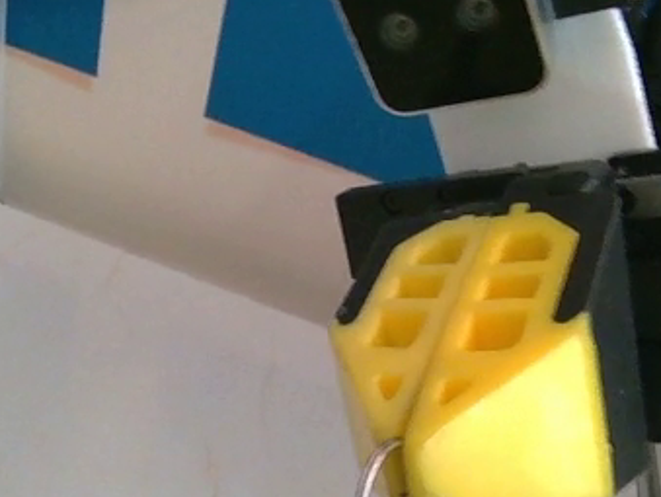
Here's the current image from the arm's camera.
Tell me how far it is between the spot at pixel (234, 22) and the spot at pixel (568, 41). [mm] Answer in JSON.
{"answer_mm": 546}
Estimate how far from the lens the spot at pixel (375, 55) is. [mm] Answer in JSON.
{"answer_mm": 179}
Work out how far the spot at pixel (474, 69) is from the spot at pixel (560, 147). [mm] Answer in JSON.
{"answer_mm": 30}
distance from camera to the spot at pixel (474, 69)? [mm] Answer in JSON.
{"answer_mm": 173}
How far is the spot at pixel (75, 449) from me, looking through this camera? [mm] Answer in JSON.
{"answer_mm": 524}
